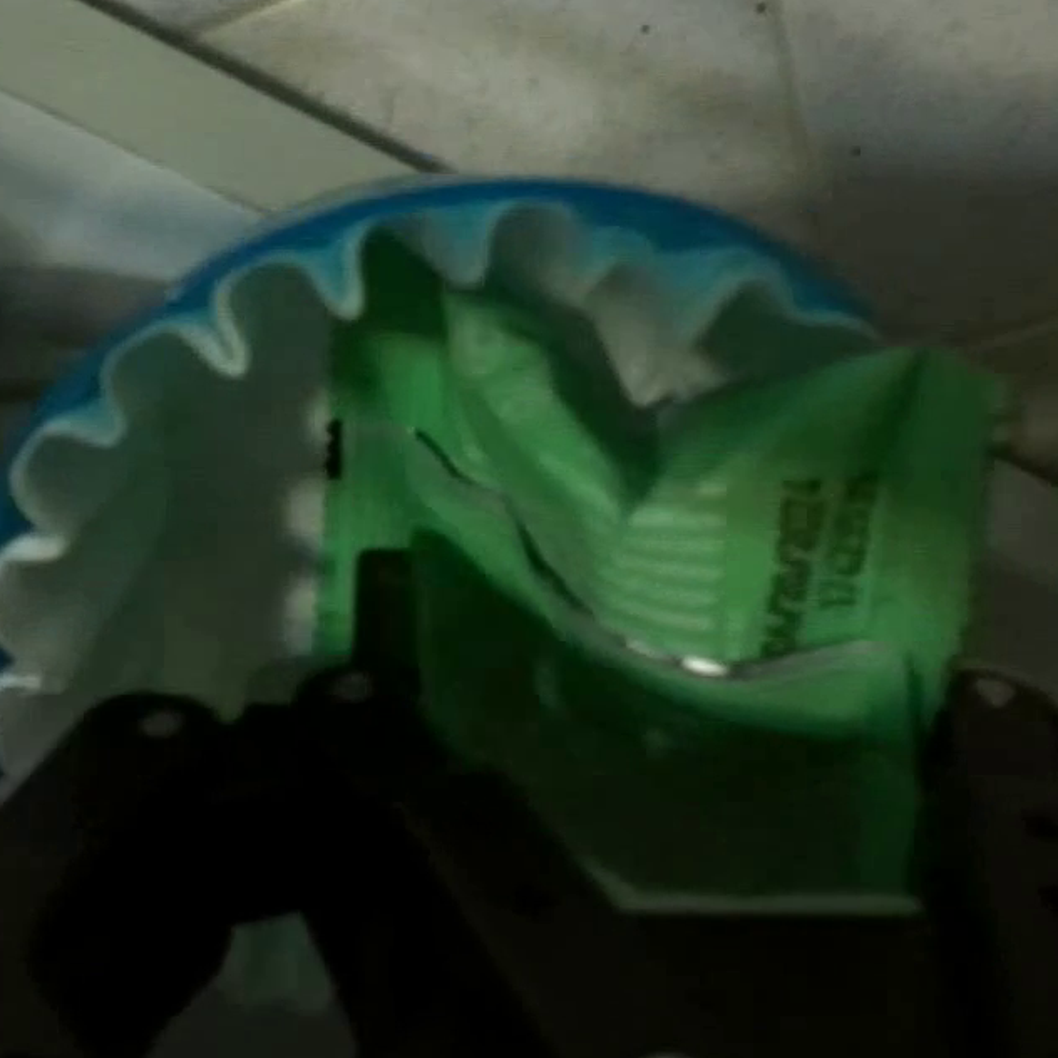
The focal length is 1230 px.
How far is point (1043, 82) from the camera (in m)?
0.205
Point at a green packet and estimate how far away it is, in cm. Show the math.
Location: (757, 625)
Opposite edges: (326, 540), (953, 652)
Apparent size = sqrt((953 - 326)**2 + (652 - 540)**2) = 637 px
Actual size ~ 7.1 cm
Distance from the camera = focal length * actual size / apparent size = 1230 * 7.1 / 637 = 13.7 cm
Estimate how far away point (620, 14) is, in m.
0.200
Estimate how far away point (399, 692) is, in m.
0.127
